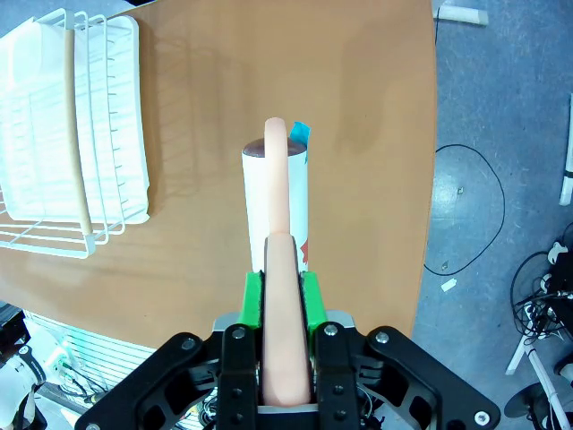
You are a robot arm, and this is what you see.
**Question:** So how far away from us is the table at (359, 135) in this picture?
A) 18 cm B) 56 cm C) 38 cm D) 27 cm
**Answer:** C

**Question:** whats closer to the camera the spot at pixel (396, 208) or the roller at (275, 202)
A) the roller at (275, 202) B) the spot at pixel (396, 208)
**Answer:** A

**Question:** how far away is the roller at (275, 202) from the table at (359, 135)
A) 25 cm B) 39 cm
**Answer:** A

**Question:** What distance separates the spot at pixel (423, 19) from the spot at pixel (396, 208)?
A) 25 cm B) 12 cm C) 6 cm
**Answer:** A

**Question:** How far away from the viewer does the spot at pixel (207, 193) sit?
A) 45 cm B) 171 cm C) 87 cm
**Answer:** A

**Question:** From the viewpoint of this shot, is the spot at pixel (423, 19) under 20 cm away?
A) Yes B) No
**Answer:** B

